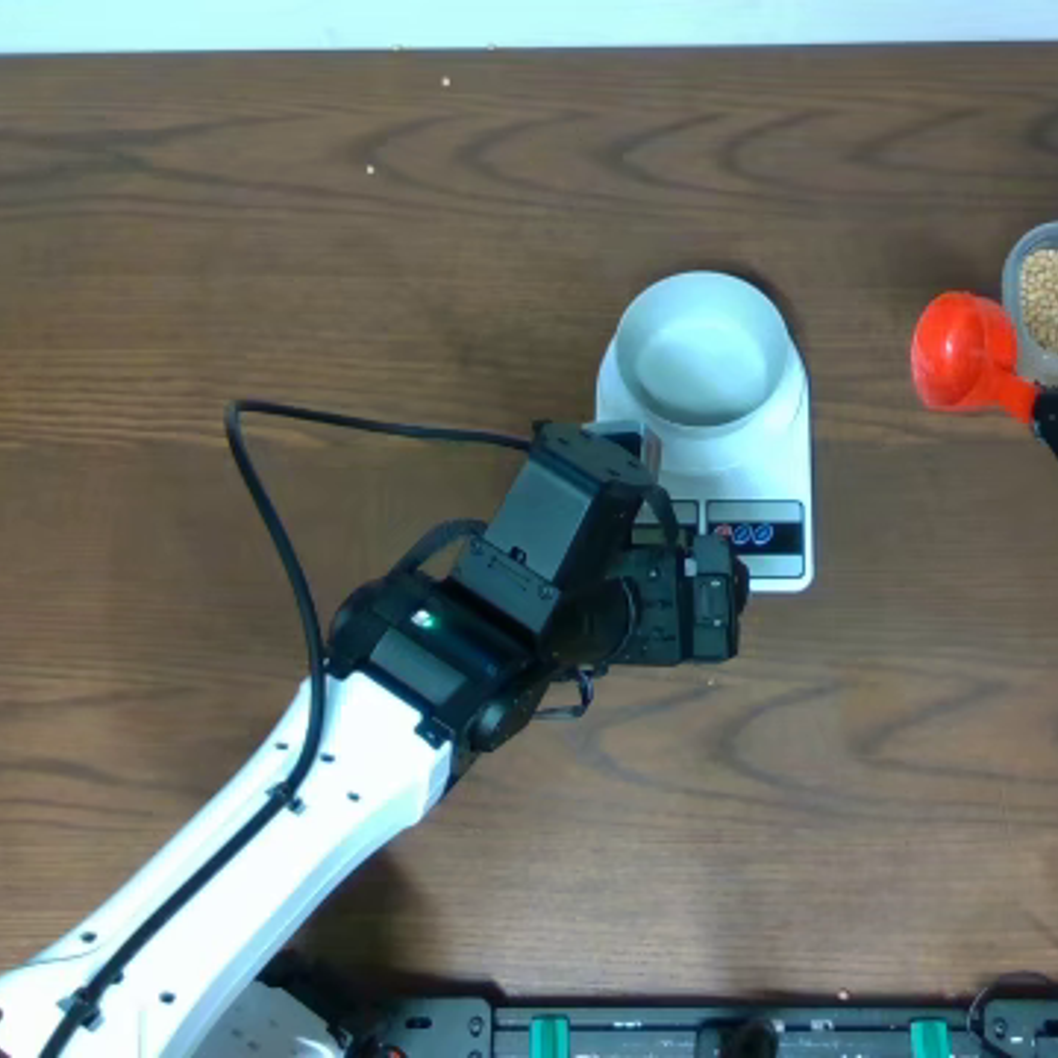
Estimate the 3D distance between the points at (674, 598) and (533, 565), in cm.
12.6
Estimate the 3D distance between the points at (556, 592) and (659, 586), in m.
0.121
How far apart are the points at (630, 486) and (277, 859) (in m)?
0.216
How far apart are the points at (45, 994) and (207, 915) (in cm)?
5.4
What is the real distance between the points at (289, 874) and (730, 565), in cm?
30.1
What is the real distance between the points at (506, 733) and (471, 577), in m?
0.072
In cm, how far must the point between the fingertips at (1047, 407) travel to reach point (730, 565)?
18.1
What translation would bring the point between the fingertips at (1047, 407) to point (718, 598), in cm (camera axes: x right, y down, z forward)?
-16.7, 9.8, 1.1
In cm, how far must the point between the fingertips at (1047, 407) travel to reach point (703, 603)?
20.2
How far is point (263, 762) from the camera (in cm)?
49.7
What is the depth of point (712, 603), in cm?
69.7
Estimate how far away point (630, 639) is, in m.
0.696
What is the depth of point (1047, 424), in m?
0.678
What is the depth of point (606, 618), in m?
0.661
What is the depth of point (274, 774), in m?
0.493
